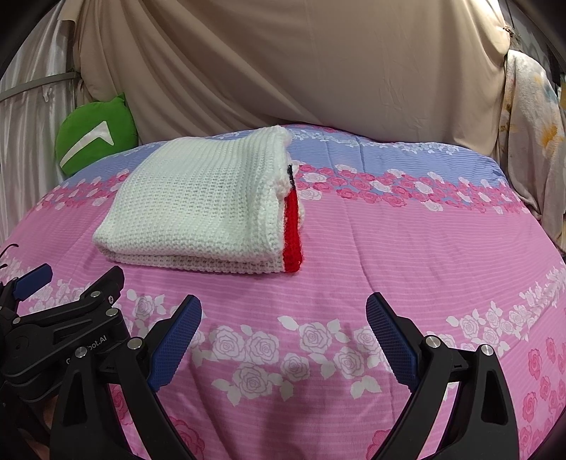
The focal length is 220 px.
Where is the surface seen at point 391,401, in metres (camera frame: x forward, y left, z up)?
(0.101, -0.070, -0.107)

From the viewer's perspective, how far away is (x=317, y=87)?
1.474 feet

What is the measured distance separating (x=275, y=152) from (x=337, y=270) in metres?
0.123

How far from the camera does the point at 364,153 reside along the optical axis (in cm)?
41.7

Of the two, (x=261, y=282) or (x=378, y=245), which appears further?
(x=378, y=245)

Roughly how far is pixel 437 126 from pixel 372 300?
0.645 meters

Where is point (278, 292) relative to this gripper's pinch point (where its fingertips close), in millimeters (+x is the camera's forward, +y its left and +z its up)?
(45, 6, -7)

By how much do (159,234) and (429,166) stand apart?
19.48 inches

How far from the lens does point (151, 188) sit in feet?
0.616

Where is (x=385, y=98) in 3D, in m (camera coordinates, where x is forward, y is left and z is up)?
(0.444, -0.261, 0.362)

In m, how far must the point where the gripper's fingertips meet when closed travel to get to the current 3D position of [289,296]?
0.043

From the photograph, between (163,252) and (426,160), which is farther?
(426,160)

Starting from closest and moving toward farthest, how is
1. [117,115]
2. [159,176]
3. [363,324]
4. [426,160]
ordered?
1. [363,324]
2. [159,176]
3. [426,160]
4. [117,115]

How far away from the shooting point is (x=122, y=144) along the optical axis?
21.49 inches

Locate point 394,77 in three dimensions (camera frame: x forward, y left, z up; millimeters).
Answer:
(398, -281, 410)

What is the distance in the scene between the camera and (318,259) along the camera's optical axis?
0.660 feet

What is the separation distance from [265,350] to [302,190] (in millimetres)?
224

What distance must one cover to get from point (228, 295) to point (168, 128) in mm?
656

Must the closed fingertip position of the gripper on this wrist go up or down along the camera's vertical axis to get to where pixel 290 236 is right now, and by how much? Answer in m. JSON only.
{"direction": "up", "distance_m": 0.038}

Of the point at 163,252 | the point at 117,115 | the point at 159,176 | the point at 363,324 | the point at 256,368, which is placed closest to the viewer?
the point at 256,368

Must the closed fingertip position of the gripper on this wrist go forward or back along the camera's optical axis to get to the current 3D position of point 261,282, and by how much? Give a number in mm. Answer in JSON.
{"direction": "forward", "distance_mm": 51}

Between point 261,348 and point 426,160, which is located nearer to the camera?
point 261,348

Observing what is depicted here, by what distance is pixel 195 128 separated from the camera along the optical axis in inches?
23.18

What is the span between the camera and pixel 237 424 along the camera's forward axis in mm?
95

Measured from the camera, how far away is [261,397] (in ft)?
0.361

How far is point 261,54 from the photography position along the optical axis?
1.285 ft

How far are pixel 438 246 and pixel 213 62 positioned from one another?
63.1cm
